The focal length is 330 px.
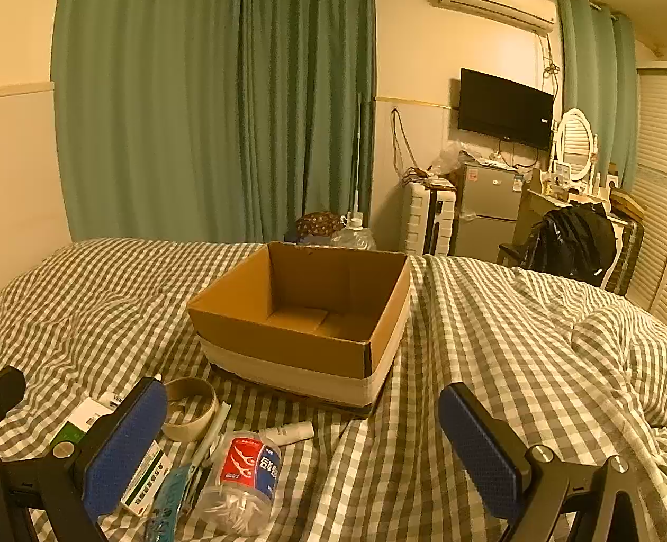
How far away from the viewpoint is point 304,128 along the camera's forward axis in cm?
219.3

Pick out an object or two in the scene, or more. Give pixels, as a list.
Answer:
- clear cotton-swab jar (241, 483)

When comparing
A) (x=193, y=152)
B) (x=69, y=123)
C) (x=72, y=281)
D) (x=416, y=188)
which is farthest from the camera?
(x=416, y=188)

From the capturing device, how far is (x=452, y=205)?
1.781 m

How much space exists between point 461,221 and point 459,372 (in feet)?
5.680

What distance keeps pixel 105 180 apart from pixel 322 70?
1.699 metres

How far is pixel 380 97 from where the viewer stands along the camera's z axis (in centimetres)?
200.8

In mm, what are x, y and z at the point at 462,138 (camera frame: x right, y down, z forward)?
(904, -914, 2014)

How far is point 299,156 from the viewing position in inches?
88.57

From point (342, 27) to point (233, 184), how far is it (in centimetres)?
139.0

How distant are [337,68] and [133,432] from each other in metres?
2.422

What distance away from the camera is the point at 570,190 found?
71.40 inches

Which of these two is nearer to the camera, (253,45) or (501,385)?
(501,385)

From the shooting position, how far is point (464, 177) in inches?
69.51

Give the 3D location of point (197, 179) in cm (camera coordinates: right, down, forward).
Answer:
(-71.8, -49.8, 159.6)

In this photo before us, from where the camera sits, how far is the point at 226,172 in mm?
2001

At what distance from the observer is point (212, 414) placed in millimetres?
319

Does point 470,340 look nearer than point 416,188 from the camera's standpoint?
Yes
